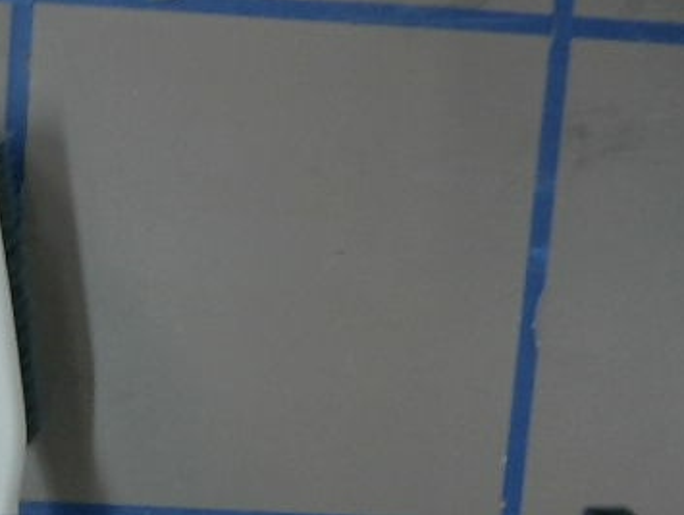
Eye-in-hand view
1. Estimate the camera's range to pixel (x=18, y=328). In centimetres, please. No need to be exact.
39 cm
2. Estimate the camera's range to pixel (x=116, y=330). In centimetres, please. No need to be exact.
41 cm
3. Estimate the camera's range to pixel (x=112, y=440). In centimetres, please. No need to be exact.
41 cm
